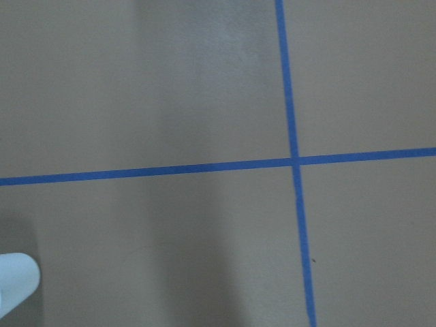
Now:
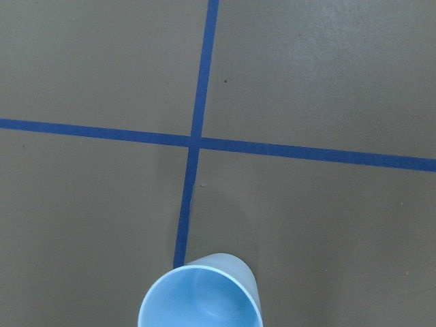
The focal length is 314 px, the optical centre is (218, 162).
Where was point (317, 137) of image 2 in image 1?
[51, 165]
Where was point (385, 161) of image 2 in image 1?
[93, 173]
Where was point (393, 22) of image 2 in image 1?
[86, 85]
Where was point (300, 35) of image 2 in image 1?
[32, 100]
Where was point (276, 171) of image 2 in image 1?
[29, 191]
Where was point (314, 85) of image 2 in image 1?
[44, 132]
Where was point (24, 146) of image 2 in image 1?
out of view
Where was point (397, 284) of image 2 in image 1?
[110, 248]
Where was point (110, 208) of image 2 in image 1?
out of view
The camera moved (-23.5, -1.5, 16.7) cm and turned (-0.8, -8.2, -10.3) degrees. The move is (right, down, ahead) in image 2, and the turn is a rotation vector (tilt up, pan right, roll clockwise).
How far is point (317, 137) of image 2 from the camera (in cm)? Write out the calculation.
Match in image 1: (51, 165)
Lens distortion: small
With the camera's turn undone = (51, 165) rotated by (0.8, 8.2, 10.3) degrees = (107, 136)
Shift in x = 107 − 317 = -210 px
Pixels from centre = 107 − 218 = -111 px
Depth = (focal length × move right − pixels from centre × move ahead) / shift = (314 × (-23.5) − (-111) × 16.7) / (-210) = (-7379 − (-1853.7)) / (-210) = -5525.3 / (-210) = 26.3 cm
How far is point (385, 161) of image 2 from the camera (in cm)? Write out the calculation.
Match in image 1: (93, 173)
Lens distortion: small
With the camera's turn undone = (93, 173) rotated by (0.8, 8.2, 10.3) degrees = (143, 151)
Shift in x = 143 − 385 = -242 px
Pixels from centre = 143 − 218 = -75 px
Depth = (focal length × move right − pixels from centre × move ahead) / shift = (314 × (-23.5) − (-75) × 16.7) / (-242) = (-7379 − (-1252.5)) / (-242) = -6126.5 / (-242) = 25.3 cm
